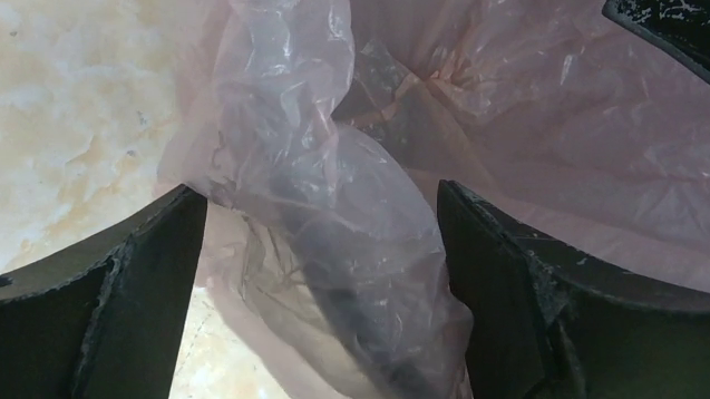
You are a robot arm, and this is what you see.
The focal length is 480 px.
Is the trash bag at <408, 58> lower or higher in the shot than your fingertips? higher
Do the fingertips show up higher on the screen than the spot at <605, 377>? yes
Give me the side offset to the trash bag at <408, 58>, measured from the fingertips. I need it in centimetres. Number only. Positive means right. +6.3
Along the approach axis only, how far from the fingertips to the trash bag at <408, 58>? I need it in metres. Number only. 0.183
